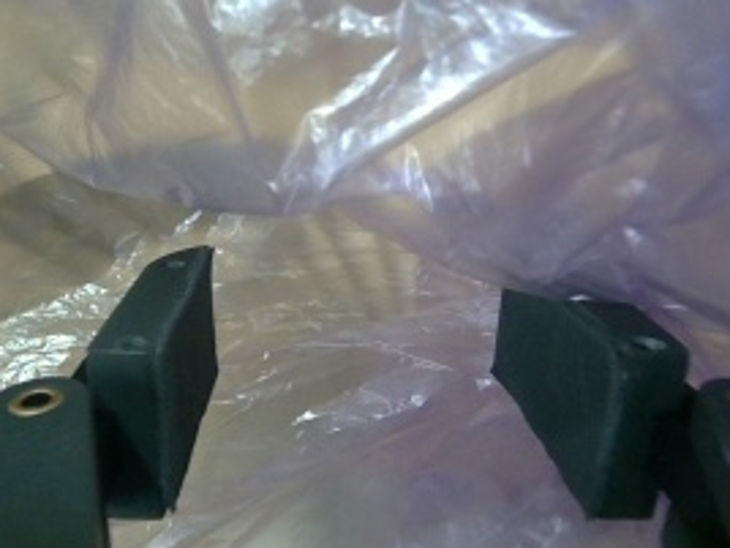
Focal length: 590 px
### Depth of the surface at (576, 426) from the viewer?
8.1 cm.

### The surface at (418, 478) is less than 10 cm from camera, true? Reply YES or NO.
NO.

### between the surface at (9, 353) and the surface at (630, 325) which is further from camera
The surface at (9, 353).

